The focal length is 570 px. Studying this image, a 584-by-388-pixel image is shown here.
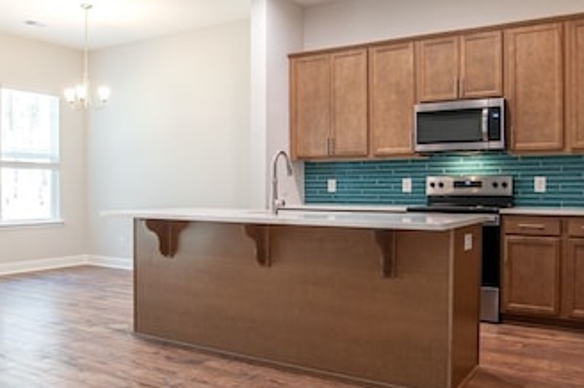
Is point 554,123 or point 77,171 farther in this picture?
point 77,171

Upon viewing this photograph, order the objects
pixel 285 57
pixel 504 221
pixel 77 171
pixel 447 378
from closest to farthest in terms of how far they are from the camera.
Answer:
1. pixel 447 378
2. pixel 504 221
3. pixel 285 57
4. pixel 77 171

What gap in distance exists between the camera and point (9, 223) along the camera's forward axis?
7020 mm

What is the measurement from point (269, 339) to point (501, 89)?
299cm

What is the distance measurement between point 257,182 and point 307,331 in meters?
2.43

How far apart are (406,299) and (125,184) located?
5.38 m

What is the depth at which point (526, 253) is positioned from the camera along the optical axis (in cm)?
472

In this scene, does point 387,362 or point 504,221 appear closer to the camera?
point 387,362

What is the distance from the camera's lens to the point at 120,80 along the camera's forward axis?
7.68 m

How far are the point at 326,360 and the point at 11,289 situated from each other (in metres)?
4.10

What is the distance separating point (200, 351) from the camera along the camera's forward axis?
381 centimetres

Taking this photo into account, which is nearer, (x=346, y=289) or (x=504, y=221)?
(x=346, y=289)

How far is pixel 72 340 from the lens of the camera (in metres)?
3.98

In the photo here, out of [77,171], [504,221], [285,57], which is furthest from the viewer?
[77,171]

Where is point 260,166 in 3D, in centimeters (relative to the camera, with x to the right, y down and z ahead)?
(-32, -27, 563)

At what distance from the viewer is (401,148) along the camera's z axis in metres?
5.46

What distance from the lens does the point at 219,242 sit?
3.76 meters

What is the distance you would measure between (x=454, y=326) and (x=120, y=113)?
5.87m

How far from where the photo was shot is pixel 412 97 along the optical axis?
539cm

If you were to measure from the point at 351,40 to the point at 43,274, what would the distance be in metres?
4.63

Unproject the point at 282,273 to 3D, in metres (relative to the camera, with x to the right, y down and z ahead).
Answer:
(-0.07, 0.48, 3.51)

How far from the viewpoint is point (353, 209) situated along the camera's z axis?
551 cm

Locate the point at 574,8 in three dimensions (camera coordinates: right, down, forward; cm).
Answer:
(235, -157, 497)
